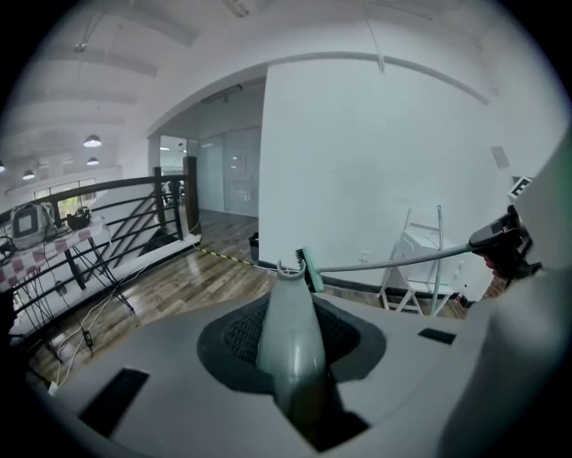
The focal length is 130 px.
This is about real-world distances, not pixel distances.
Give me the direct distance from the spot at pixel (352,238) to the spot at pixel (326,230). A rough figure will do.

~231 millimeters

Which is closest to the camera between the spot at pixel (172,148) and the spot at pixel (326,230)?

the spot at pixel (326,230)

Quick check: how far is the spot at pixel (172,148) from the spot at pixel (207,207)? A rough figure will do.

~2082 millimeters

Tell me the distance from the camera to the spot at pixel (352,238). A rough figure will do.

~1073 millimeters

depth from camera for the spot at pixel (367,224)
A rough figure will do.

~1000 millimeters

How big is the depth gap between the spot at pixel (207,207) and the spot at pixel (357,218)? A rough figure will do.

~3005 millimeters

